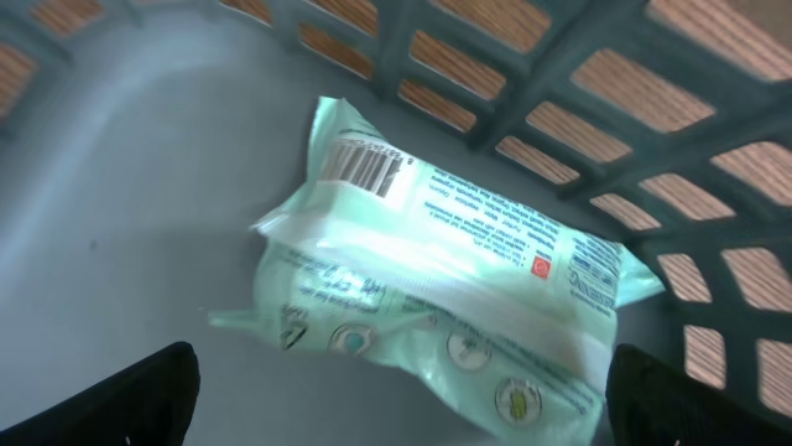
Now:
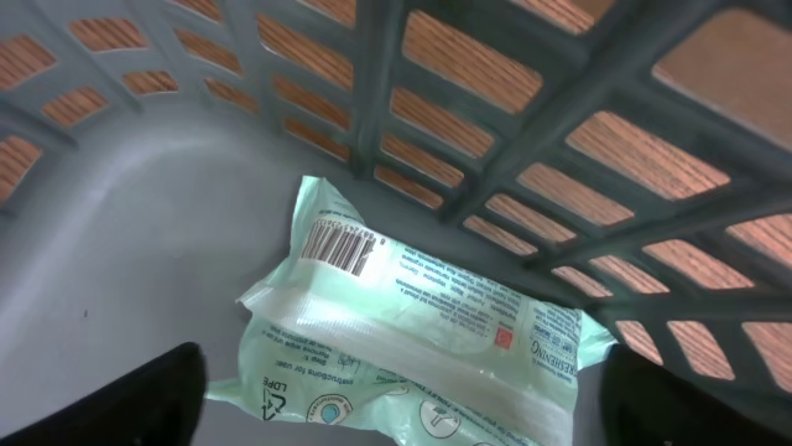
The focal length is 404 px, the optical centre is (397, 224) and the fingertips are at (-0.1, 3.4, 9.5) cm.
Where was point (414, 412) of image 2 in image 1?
[442, 344]
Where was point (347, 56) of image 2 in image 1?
out of view
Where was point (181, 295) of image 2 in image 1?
[192, 223]
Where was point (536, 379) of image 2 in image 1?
[574, 312]
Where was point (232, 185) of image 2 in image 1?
[243, 106]
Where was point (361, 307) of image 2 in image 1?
[388, 231]
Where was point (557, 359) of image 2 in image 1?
[597, 293]
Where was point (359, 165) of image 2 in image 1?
[382, 83]
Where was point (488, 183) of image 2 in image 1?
[533, 89]
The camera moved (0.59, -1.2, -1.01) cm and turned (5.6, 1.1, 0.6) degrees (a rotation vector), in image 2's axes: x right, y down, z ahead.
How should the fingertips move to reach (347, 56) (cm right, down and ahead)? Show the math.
Match in image 1: out of view, so can't triangulate
Estimated depth ≈ 8.8 cm
Right of the camera = (x - centre x) · depth / focal length = (347 - 397) · 8.8 / 404 = -1.1 cm
Down from the camera = (y - centre y) · depth / focal length = (56 - 224) · 8.8 / 404 = -3.7 cm
Offset = (right, down, depth) - fingertips = (-1.1, -3.7, 8.8) - (-0.1, 3.4, 9.5) = (-1.0, -7.1, -0.7) cm
Between the fingers? no
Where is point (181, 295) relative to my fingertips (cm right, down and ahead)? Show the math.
Match in image 1: (192, 223)
Lens distortion: small
With the camera's turn undone = (192, 223) rotated by (-5.6, -1.1, -0.6) degrees = (181, 265)
Disparity in y = 265 - 295 = -30 px
Pixels from centre = 265 - 224 = 41 px
Depth = (focal length · move down - pixels from centre · move ahead) / disparity = (404 · (-1.2) - 41 · (-1.01)) / (-30) = (-484.8 - (-41.41)) / (-30) = -443.39 / (-30) = 14.8 cm
Right of the camera = (x - centre x) · depth / focal length = (181 - 397) · 14.8 / 404 = -7.9 cm
Down from the camera = (y - centre y) · depth / focal length = (295 - 224) · 14.8 / 404 = 2.6 cm
Offset = (right, down, depth) - fingertips = (-7.9, 2.6, 14.8) - (-0.1, 3.4, 9.5) = (-7.8, -0.8, 5.3) cm
Between the fingers? no
